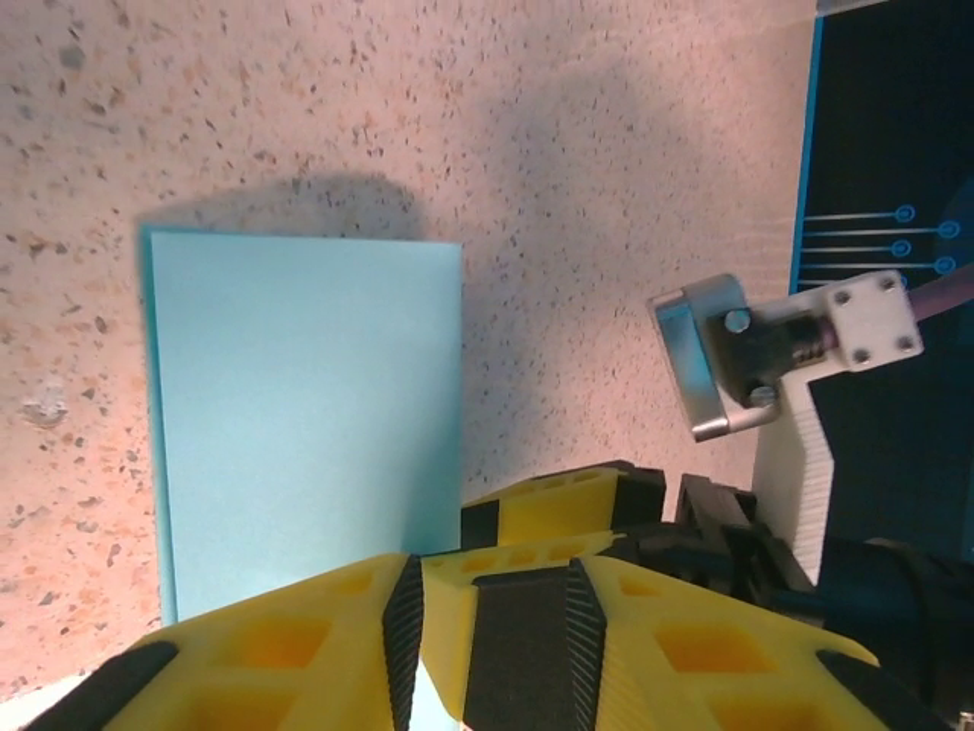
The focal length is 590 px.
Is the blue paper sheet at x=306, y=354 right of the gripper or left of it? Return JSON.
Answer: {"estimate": "left"}
